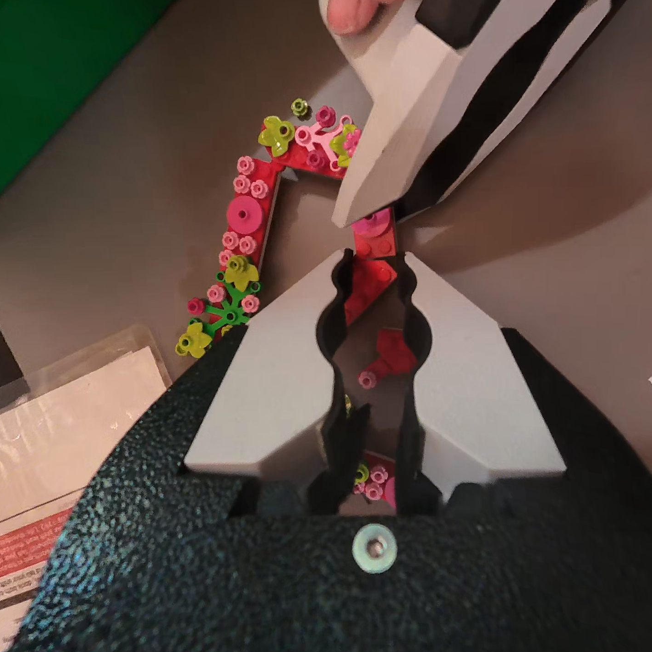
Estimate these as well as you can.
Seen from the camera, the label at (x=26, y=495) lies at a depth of 22.4cm.
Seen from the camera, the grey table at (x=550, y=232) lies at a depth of 14.2cm.
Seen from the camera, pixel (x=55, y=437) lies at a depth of 21.5cm.
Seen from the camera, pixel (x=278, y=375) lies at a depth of 8.4cm.
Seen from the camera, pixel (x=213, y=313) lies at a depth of 17.0cm.
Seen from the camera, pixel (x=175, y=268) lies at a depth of 18.9cm.
